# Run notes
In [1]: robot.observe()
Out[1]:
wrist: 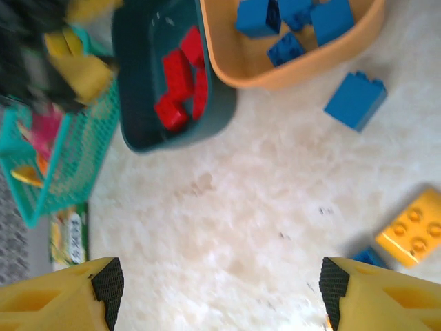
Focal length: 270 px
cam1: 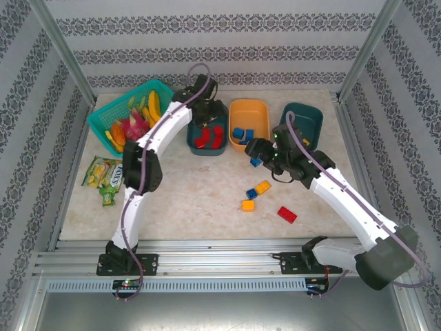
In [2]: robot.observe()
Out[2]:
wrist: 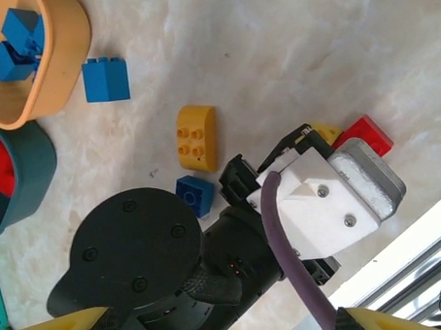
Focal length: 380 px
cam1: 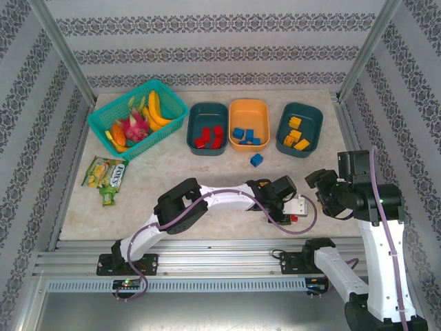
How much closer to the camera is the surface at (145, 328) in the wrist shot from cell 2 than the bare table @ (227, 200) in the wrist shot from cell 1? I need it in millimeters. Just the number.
189
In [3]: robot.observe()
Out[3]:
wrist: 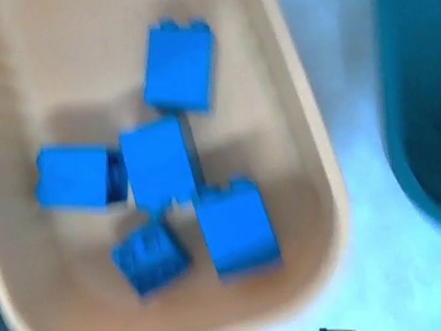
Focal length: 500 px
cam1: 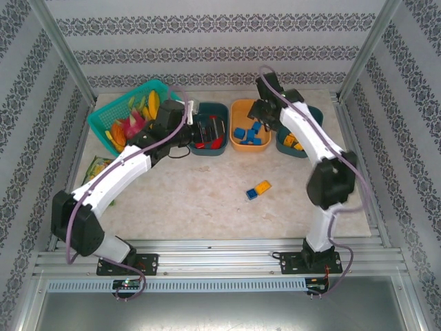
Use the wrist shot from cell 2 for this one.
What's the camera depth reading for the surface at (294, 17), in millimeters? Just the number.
305
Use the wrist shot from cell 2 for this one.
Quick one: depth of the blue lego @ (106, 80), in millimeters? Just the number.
376
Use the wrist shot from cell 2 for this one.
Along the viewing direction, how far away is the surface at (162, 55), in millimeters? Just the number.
374
